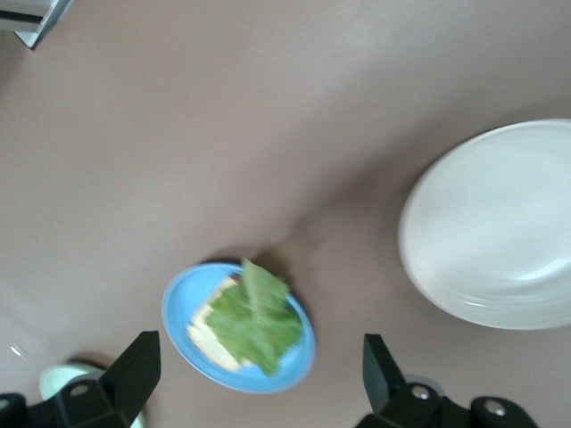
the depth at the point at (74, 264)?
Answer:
About 494mm
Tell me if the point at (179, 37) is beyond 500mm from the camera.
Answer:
No
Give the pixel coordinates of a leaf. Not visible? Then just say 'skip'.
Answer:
(254, 322)
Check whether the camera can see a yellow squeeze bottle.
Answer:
No
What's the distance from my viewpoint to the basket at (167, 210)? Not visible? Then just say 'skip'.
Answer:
skip
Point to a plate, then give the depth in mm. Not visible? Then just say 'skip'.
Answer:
(183, 308), 456mm
